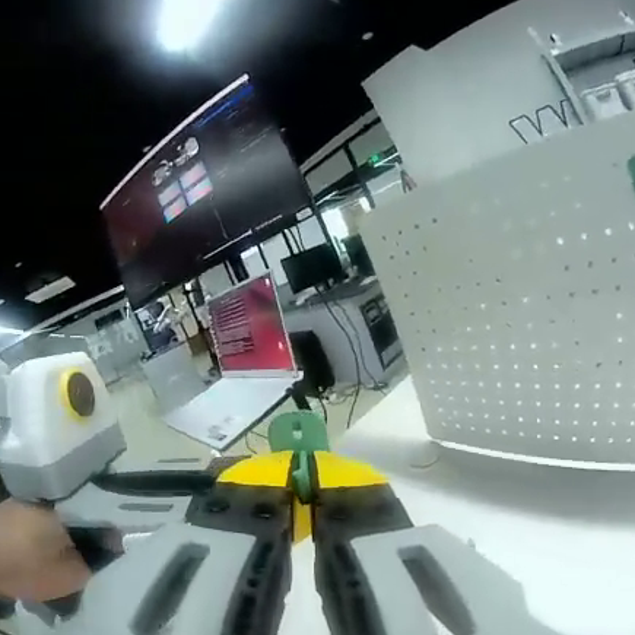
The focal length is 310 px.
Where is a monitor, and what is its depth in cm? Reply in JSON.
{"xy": [317, 266], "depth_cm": 299.0}
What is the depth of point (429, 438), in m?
0.453
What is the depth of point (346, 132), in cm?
357.1
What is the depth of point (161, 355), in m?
3.939
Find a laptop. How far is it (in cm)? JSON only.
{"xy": [245, 317], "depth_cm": 77.6}
